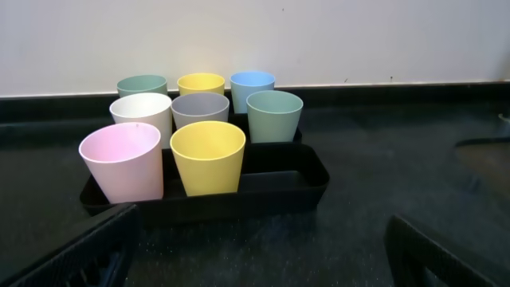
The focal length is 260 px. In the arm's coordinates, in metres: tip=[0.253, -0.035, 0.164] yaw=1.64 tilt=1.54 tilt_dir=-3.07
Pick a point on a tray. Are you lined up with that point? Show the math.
Tray: pixel (310, 179)
Where the gripper would land if lowered straight down: below the picture
Error right in the picture ≈ 0.066 m
Error up in the picture ≈ 0.205 m
Picture right, in the arm's axes = (cos(yaw), sin(yaw)) = (cos(1.64), sin(1.64)) = (-0.069, 0.998)
Picture up, in the arm's axes = (-sin(yaw), cos(yaw)) = (-0.998, -0.069)
Move = error right · picture right + error up · picture up = 0.066 · (-0.069, 0.998) + 0.205 · (-0.998, -0.069) = (-0.209, 0.052) m
Goal = tip + move = (0.253, -0.035) + (-0.209, 0.052) = (0.044, 0.017) m
Length of the move = √((-0.209)² + 0.052²) = 0.215 m
Lined up (within 0.02 m)? 0.215 ≥ 0.02, so no
